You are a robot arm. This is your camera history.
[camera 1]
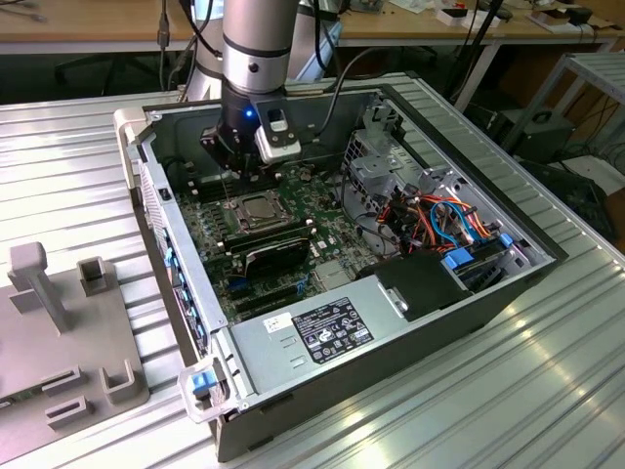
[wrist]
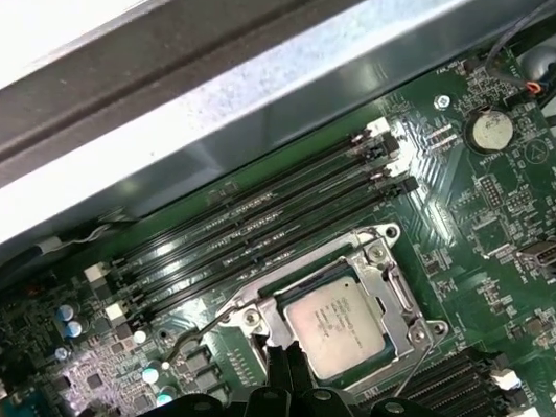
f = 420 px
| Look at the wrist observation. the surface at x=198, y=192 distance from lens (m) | 0.206 |
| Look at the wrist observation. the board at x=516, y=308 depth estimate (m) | 0.214 |
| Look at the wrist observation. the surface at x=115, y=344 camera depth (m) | 0.205 |
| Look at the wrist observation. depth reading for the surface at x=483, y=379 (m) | 0.203 |
